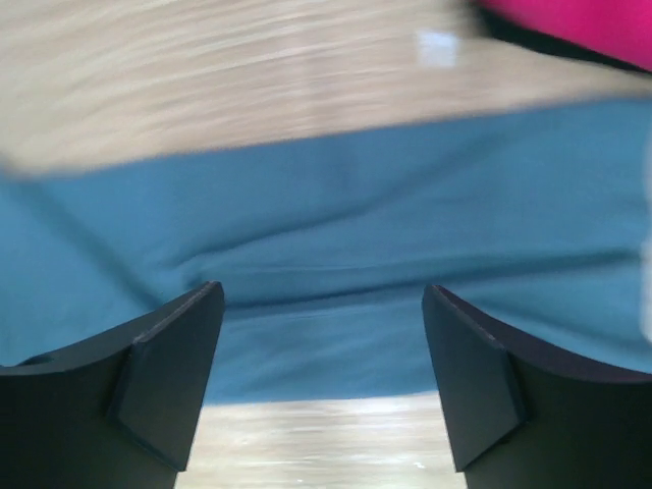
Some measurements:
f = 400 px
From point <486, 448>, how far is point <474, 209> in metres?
0.251
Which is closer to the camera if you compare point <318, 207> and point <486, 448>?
point <486, 448>
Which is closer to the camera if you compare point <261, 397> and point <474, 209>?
point <474, 209>
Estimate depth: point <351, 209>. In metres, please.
0.330
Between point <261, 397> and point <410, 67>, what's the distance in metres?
0.310
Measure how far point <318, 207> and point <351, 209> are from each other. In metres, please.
0.028
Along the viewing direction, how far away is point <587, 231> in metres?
0.304
